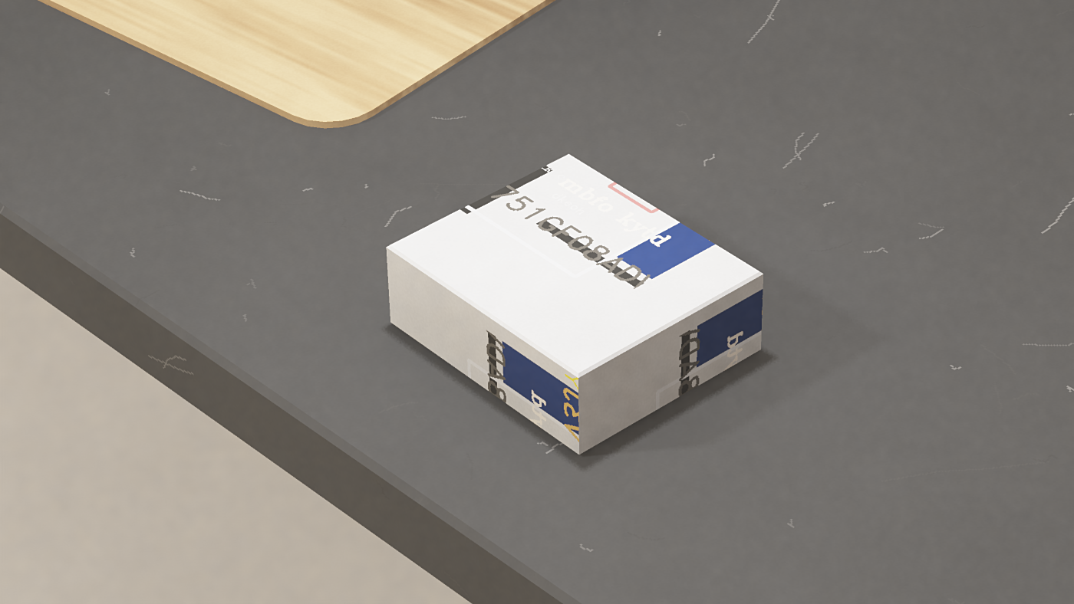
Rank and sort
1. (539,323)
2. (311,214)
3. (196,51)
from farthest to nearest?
(196,51) > (311,214) > (539,323)

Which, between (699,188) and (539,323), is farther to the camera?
(699,188)

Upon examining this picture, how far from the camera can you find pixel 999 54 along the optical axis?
100.8 cm

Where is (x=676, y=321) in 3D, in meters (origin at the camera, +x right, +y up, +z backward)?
(0.039, -0.005, -0.848)

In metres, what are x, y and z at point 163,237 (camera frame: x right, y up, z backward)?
(-0.114, 0.020, -0.933)

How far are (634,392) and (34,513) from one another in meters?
1.007

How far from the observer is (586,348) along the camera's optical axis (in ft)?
2.749

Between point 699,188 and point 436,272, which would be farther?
point 699,188

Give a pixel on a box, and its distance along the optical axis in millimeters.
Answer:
(574, 301), 855 millimeters

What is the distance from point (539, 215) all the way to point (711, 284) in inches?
2.35

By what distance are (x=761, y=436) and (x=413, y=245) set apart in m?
0.115

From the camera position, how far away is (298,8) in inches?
40.73

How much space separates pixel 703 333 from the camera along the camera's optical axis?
2.817ft

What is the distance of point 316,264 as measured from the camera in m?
0.920

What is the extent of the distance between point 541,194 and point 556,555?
0.428 feet

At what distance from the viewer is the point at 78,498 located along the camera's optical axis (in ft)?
5.935

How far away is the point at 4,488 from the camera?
1.817 meters

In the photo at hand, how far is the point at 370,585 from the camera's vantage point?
1743 millimetres
